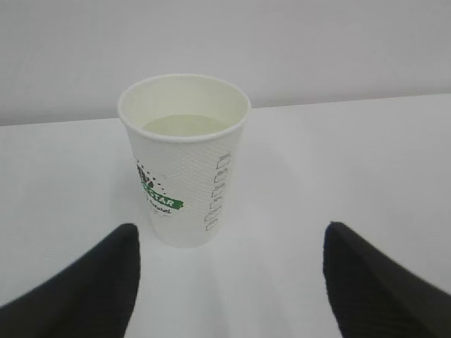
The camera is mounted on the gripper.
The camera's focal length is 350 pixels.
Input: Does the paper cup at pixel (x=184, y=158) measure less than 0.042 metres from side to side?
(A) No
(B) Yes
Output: A
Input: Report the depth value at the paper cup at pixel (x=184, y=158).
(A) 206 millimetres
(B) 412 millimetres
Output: A
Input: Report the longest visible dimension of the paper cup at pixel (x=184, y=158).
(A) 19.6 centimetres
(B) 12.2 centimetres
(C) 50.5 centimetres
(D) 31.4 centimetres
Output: B
